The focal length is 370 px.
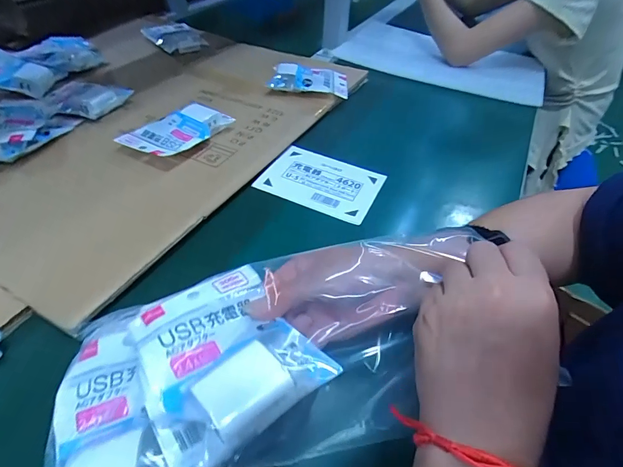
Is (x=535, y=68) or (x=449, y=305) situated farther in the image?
(x=535, y=68)

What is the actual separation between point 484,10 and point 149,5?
0.902 m

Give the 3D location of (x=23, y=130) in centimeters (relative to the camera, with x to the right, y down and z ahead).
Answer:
(-36.6, -13.1, 47.8)

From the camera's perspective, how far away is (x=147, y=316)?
263 mm

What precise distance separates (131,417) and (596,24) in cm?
90.1

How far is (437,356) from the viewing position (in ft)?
0.661

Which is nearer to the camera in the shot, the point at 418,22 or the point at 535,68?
the point at 535,68

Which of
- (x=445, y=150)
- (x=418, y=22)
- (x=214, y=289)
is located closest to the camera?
(x=214, y=289)

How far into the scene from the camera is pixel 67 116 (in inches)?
21.79

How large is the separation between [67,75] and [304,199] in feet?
1.650

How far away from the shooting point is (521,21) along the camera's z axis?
694 mm

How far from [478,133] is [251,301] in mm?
631

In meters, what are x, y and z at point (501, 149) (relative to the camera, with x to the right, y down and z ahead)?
(0.394, -0.175, 0.762)

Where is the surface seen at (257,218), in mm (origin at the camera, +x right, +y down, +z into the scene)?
(-63, -18, 439)

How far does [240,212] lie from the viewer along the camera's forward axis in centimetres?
43.7

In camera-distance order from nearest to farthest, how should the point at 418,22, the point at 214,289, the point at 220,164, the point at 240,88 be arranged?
the point at 214,289 < the point at 220,164 < the point at 240,88 < the point at 418,22

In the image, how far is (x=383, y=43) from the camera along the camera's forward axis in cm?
80.9

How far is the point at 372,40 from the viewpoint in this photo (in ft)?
2.670

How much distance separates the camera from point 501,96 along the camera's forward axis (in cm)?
66.8

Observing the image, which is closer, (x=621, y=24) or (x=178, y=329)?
(x=178, y=329)

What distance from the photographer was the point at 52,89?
627mm

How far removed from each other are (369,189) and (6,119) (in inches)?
19.00

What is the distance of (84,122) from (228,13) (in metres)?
0.731
